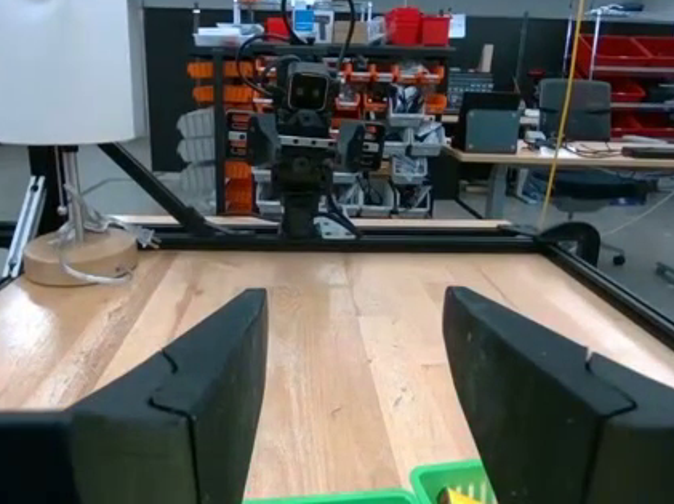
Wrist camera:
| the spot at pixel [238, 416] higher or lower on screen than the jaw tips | Lower. |
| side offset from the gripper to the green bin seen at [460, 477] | Right 2.7 inches. |
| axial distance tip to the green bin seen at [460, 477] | 4.2 inches. |
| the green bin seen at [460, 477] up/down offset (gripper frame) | Down 6.4 inches. |
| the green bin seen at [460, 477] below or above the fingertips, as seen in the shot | Below. |
